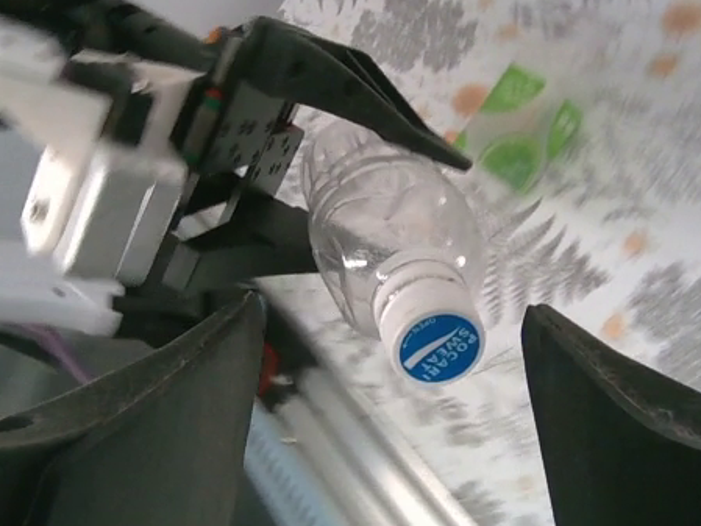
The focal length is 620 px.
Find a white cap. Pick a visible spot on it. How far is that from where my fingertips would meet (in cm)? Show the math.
Where the fingertips would meet: at (392, 313), depth: about 14.9 cm
White cap: at (430, 322), depth: about 17.5 cm
Ahead = object depth - fingertip depth = 17.5 - 14.9 = 2.6 cm
Right of the fingertips: about 1.0 cm
Down from the fingertips: about 0.6 cm
Distance = sqrt(ahead^2 + right^2 + down^2) = sqrt(2.6^2 + 1.0^2 + 0.6^2) = 2.8 cm
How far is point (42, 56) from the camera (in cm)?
15.1
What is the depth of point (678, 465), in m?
0.067
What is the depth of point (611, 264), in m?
0.418
